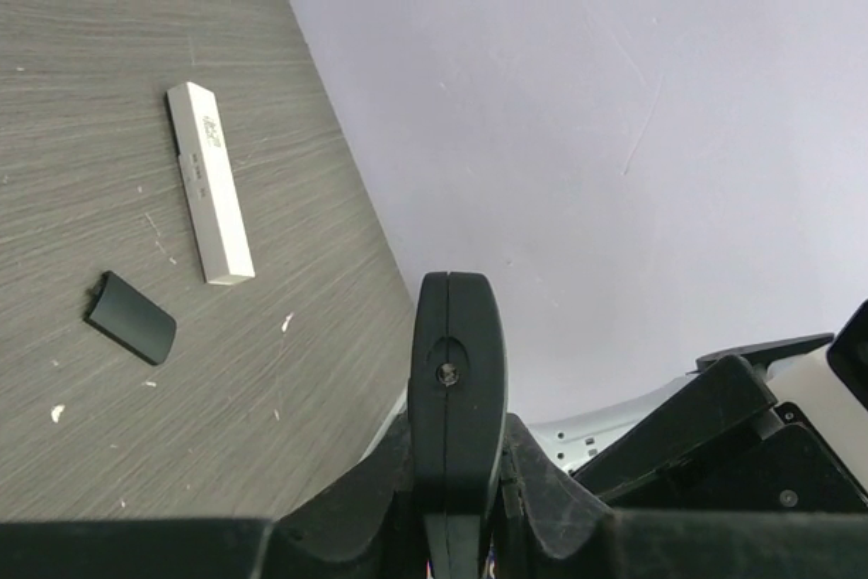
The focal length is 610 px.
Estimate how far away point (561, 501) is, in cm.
8.4
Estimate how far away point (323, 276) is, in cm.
62.0
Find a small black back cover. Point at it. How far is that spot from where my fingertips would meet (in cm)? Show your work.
Where the fingertips would meet: pixel (455, 416), depth ≈ 14.9 cm
Small black back cover: pixel (125, 314), depth ≈ 37.3 cm
Ahead = object depth - fingertip depth = 37.3 - 14.9 = 22.4 cm
Right of the fingertips ≈ -20.8 cm
Down from the fingertips ≈ -3.5 cm
Total distance = sqrt(ahead^2 + right^2 + down^2) = sqrt(22.4^2 + (-20.8)^2 + (-3.5)^2) = 30.8 cm
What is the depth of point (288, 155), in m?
0.619
